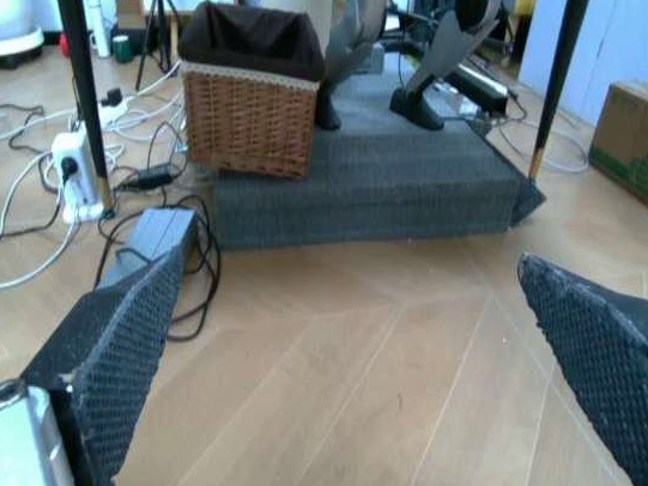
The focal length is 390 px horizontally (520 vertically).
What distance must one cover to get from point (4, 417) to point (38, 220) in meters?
1.207

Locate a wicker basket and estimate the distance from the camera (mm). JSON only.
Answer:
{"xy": [250, 102], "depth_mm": 878}

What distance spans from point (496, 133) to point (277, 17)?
0.912 metres

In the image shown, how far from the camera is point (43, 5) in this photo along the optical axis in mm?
2154

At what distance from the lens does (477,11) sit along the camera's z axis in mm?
997

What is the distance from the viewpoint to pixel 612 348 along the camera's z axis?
0.296 feet

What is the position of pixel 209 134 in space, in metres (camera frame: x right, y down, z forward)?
(-0.268, -0.190, 0.898)

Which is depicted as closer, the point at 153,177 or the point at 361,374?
the point at 361,374

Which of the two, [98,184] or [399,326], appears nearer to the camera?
[399,326]

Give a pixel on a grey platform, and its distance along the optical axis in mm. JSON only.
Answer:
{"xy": [383, 182], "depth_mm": 981}

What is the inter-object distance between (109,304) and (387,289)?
83.0 centimetres

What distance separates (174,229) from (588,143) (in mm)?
1497

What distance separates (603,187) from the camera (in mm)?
1264

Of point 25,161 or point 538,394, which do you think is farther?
point 25,161

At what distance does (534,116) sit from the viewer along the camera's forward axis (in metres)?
1.690

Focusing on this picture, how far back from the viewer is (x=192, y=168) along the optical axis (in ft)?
4.080

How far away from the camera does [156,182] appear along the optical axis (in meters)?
1.161

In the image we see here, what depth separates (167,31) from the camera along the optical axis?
210.0 cm

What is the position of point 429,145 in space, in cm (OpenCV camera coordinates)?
(30.5, -21.3, 114.1)
